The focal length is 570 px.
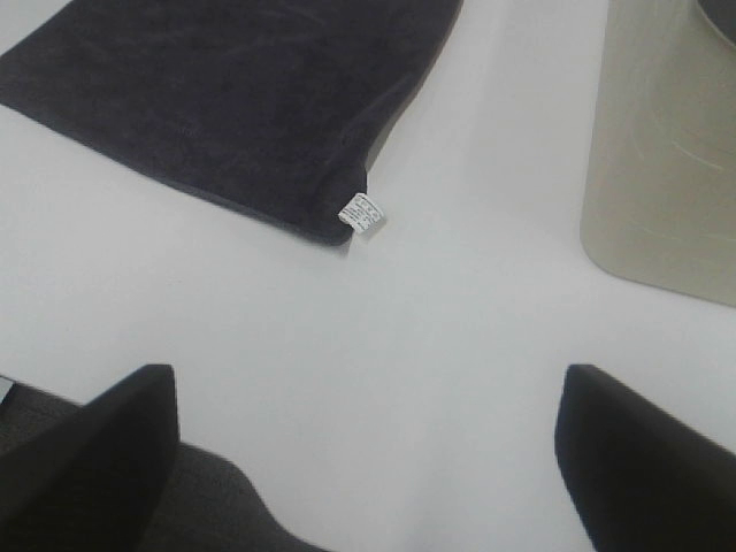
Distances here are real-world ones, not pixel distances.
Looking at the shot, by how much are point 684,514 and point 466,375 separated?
0.911 feet

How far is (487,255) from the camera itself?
0.394 meters

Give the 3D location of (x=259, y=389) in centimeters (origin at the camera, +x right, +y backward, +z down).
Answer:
(-6.5, -34.6, 8.0)

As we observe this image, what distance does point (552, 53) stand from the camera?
48.7 centimetres

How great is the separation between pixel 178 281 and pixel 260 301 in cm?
5.6

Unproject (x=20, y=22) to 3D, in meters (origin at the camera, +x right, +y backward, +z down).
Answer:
(-0.291, -0.486, -0.196)

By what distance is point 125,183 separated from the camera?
41.3 centimetres

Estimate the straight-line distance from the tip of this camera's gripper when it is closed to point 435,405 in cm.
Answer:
23.4

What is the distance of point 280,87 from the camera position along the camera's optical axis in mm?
456

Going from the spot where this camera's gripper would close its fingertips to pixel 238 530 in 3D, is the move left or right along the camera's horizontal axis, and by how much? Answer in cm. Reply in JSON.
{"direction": "left", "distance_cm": 6.8}

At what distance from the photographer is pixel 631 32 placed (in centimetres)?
37.8

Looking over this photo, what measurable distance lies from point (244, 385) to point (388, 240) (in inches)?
5.30

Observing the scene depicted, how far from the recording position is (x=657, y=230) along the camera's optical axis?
0.329 meters

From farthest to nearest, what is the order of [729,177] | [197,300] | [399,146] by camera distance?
[399,146] > [197,300] > [729,177]

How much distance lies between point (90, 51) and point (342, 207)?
0.253m

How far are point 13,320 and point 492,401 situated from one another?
11.83 inches

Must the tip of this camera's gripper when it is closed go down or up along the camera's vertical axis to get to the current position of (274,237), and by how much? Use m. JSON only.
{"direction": "up", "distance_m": 0.044}

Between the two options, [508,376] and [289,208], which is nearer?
[508,376]

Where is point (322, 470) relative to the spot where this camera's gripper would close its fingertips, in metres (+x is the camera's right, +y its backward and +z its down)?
(-0.026, -0.204, 0.089)

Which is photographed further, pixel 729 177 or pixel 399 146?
pixel 399 146

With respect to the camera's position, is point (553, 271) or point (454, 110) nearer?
point (553, 271)

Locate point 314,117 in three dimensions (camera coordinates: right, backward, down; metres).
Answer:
(-0.041, -0.443, -0.106)

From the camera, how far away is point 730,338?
369 mm

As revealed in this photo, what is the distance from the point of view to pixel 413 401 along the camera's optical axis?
34.4 centimetres

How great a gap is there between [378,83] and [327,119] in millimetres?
55

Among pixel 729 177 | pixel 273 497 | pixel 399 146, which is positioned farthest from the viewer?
pixel 399 146

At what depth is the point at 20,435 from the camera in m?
0.329
